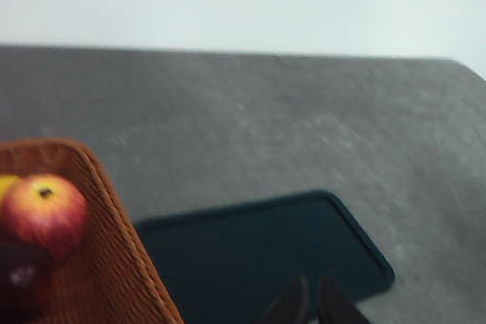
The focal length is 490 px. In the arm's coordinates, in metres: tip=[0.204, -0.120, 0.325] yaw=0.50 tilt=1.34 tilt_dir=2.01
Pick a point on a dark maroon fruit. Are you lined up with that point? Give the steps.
Dark maroon fruit: at (8, 280)
Spot straight below the gripper: below the image
Gap right in the image ≈ -0.167 m
Gap up in the image ≈ 0.165 m
Image right, in the arm's axes = (cos(yaw), sin(yaw)) = (cos(0.50), sin(0.50)) = (0.878, 0.479)
Image up, in the arm's axes = (-sin(yaw), cos(yaw)) = (-0.479, 0.878)
Move = gap right * image right + gap up * image up = -0.167 * (0.878, 0.479) + 0.165 * (-0.479, 0.878) = (-0.226, 0.065) m
Goal = tip + move = (0.204, -0.120) + (-0.226, 0.065) = (-0.022, -0.055) m
Length of the move = sqrt((-0.226)^2 + 0.065^2) = 0.235 m
Lined up (within 0.02 m)? 0.235 >= 0.02, so no
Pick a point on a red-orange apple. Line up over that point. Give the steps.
Red-orange apple: at (43, 215)
Spot straight below the gripper: below the image
Gap right in the image ≈ -0.166 m
Gap up in the image ≈ 0.221 m
Image right, in the arm's axes = (cos(yaw), sin(yaw)) = (cos(0.50), sin(0.50)) = (0.878, 0.479)
Image up, in the arm's axes = (-sin(yaw), cos(yaw)) = (-0.479, 0.878)
Move = gap right * image right + gap up * image up = -0.166 * (0.878, 0.479) + 0.221 * (-0.479, 0.878) = (-0.252, 0.115) m
Goal = tip + move = (0.204, -0.120) + (-0.252, 0.115) = (-0.048, -0.005) m
Length of the move = sqrt((-0.252)^2 + 0.115^2) = 0.277 m
Lined up before the move (within 0.02 m)? 0.277 >= 0.02, so no
